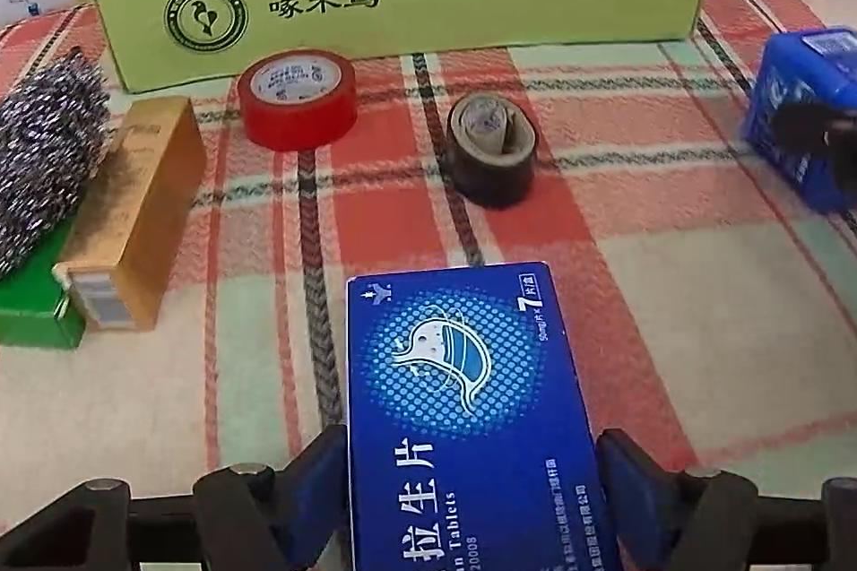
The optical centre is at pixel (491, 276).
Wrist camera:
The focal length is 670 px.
Q1. Please state where the steel scourer is relative to the camera as three numbers (x, y, z) in cm, using axes x right, y down, z forward.
A1. (-13.5, -3.1, 16.6)

